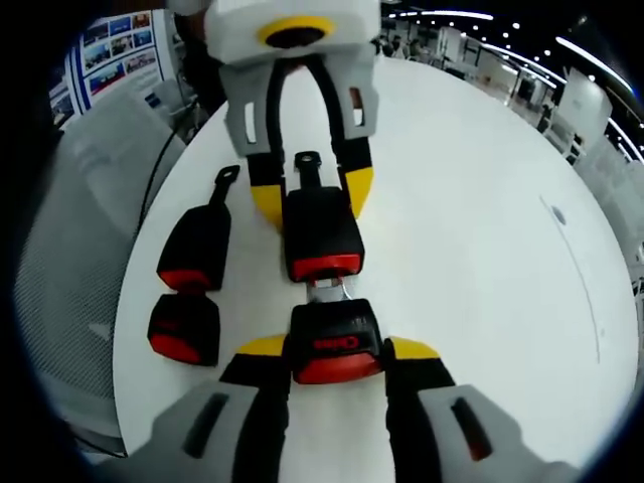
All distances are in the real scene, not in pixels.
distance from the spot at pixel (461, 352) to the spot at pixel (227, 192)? 10.1 in.
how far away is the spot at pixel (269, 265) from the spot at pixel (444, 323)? 5.4 in.
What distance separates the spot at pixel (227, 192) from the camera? 8.0 in.
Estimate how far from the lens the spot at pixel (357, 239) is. 5.4 in.
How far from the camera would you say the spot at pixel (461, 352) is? 4.6 in.
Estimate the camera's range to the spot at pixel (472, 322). 5.0 in.
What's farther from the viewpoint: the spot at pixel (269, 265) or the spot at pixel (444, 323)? The spot at pixel (269, 265).
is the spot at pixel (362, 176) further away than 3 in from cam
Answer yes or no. Yes.
